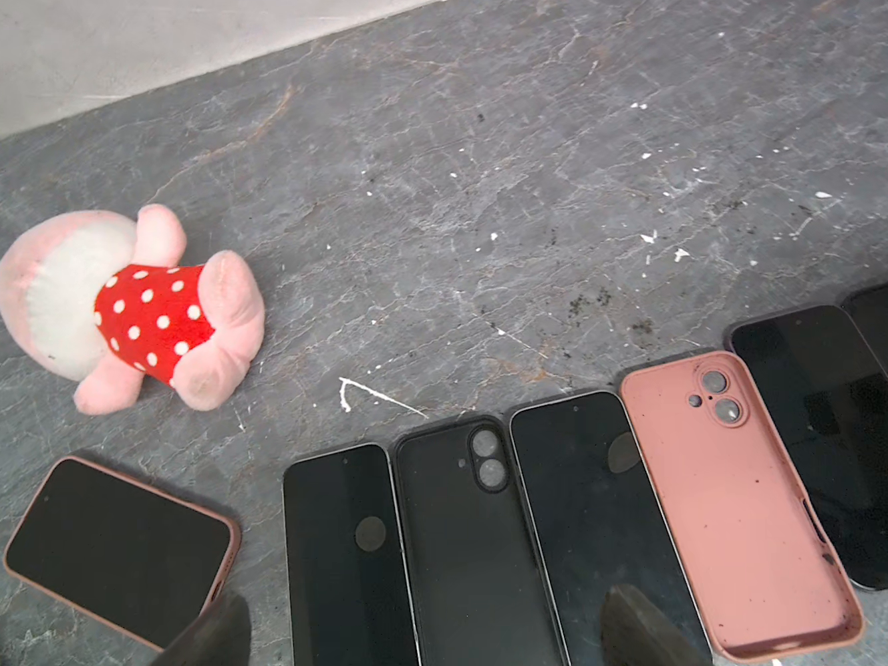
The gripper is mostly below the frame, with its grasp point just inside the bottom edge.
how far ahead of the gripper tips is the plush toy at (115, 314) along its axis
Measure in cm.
20.8
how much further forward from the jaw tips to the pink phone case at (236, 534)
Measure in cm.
14.6
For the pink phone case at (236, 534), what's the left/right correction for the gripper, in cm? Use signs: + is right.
-11.8
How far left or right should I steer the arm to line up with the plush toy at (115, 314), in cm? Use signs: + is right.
-19.7
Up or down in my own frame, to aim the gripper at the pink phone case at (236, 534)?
down
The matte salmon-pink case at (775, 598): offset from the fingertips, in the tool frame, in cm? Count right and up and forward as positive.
(18.3, -11.8, 9.5)
